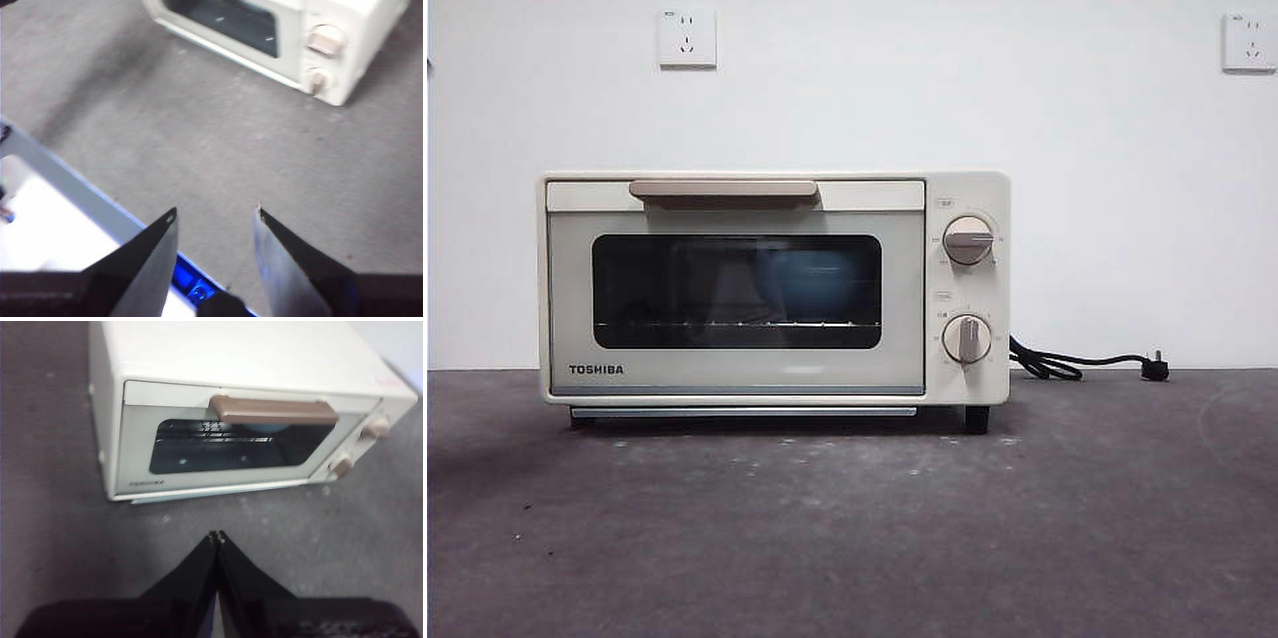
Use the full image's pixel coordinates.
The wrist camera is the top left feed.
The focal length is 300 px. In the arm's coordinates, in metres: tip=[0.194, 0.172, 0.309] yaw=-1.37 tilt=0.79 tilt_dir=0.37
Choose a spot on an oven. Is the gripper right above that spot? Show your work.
Oven: at (298, 39)
Spot straight below the gripper: (251, 262)
Offset right in the picture ≈ 0.073 m
Offset up in the picture ≈ 0.243 m
Picture right, in the arm's axes = (cos(yaw), sin(yaw)) = (cos(-1.37), sin(-1.37)) = (0.199, -0.980)
Picture up, in the arm's axes = (-sin(yaw), cos(yaw)) = (0.980, 0.199)
Move = offset right × picture right + offset up × picture up = 0.073 × (0.199, -0.980) + 0.243 × (0.980, 0.199) = (0.253, -0.023) m
Target = tip + move = (0.194, 0.172) + (0.253, -0.023) = (0.447, 0.149) m
Distance to move = √(0.253² + (-0.023)²) = 0.254 m
Lined up (within 0.02 m)? 0.254 ≥ 0.02, so no
